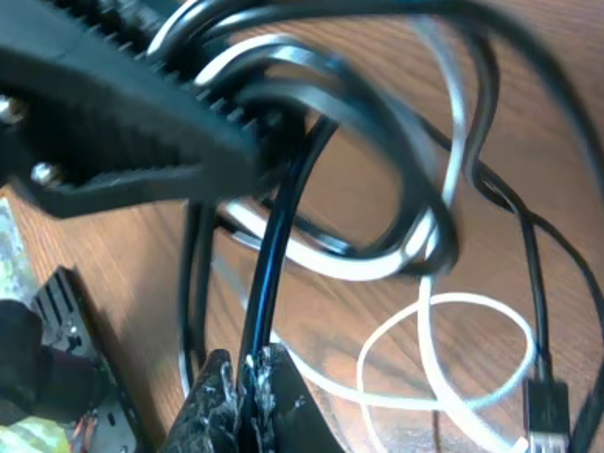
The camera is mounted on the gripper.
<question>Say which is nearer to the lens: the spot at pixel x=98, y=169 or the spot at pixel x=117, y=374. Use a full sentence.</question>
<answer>Between the spot at pixel x=98, y=169 and the spot at pixel x=117, y=374, the one more in the foreground is the spot at pixel x=98, y=169.</answer>
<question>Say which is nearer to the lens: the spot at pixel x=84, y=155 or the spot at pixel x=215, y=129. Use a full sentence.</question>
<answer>Between the spot at pixel x=84, y=155 and the spot at pixel x=215, y=129, the one more in the foreground is the spot at pixel x=215, y=129.</answer>
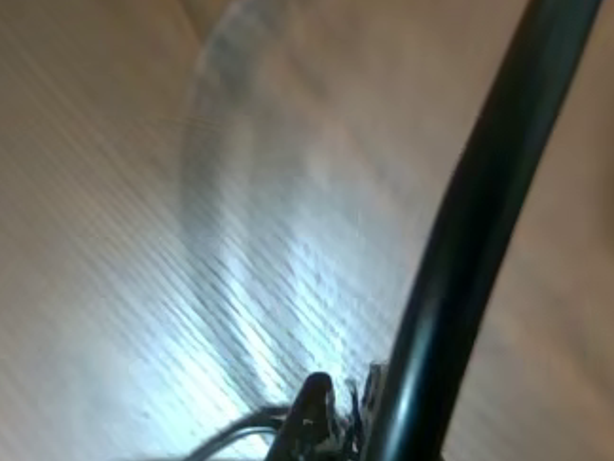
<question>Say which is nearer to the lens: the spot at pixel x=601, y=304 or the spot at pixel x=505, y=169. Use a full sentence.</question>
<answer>Between the spot at pixel x=601, y=304 and the spot at pixel x=505, y=169, the one more in the foreground is the spot at pixel x=505, y=169.</answer>
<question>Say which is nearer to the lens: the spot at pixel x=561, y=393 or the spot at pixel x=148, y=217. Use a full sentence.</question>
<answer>Between the spot at pixel x=561, y=393 and the spot at pixel x=148, y=217, the one more in the foreground is the spot at pixel x=561, y=393.</answer>
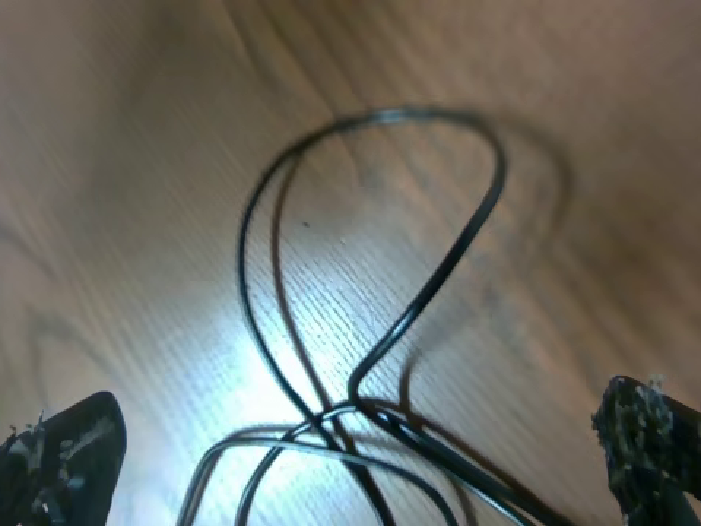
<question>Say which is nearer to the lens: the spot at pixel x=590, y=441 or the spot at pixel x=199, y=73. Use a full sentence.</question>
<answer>Between the spot at pixel x=590, y=441 and the spot at pixel x=199, y=73, the one more in the foreground is the spot at pixel x=590, y=441.</answer>
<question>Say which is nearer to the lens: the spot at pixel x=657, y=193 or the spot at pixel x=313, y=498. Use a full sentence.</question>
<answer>Between the spot at pixel x=657, y=193 and the spot at pixel x=313, y=498, the one more in the foreground is the spot at pixel x=657, y=193.</answer>
